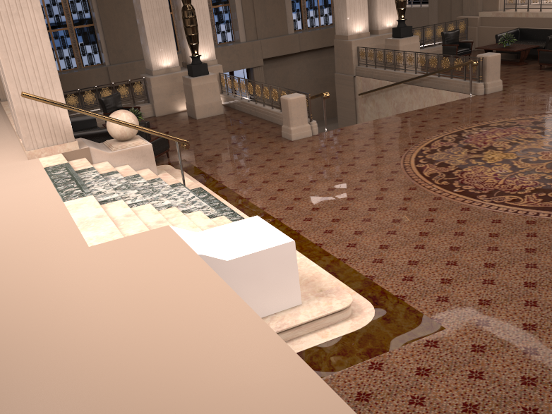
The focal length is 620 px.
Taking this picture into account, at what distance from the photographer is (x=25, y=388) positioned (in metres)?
3.63

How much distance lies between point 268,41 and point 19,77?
16162 mm

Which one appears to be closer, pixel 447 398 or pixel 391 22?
pixel 447 398

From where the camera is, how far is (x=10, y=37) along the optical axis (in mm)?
8572

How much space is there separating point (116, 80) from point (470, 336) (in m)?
18.9

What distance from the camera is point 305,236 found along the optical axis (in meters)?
7.74

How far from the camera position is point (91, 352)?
3.92 meters

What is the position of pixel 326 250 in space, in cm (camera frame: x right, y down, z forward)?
(59, 51, 730)

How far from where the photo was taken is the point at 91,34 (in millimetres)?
22057

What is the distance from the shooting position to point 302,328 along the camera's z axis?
18.4 ft

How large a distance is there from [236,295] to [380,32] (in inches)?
614

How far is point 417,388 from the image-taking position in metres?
4.73

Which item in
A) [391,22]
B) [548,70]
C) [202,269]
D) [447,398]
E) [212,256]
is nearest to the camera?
[447,398]

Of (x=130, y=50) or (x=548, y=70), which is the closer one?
(x=548, y=70)

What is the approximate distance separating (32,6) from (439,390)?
7274mm

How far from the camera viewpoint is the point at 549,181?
338 inches

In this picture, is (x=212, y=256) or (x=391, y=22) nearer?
(x=212, y=256)

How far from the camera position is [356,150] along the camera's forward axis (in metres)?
11.0

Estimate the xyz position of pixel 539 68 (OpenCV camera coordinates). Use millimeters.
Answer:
(6658, -3493, 16096)

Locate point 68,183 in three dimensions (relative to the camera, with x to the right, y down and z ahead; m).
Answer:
(-2.56, -0.29, 7.68)

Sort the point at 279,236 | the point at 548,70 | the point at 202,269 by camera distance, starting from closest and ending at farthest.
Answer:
the point at 202,269 → the point at 279,236 → the point at 548,70

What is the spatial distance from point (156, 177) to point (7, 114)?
4.74 meters

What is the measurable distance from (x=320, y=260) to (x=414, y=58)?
11.8m
